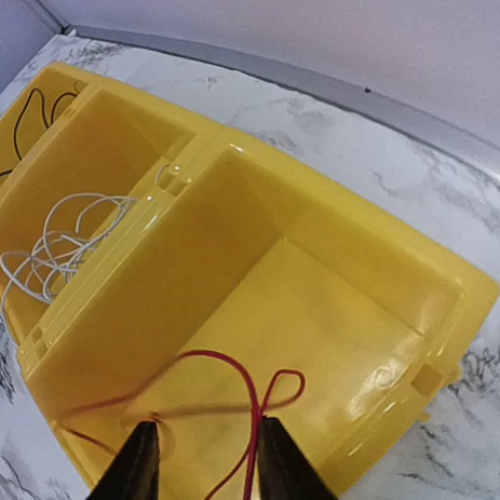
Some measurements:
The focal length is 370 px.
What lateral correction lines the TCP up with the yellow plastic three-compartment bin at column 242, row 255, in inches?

0.7 in right

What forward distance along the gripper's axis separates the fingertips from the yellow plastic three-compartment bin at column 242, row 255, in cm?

10.7 cm

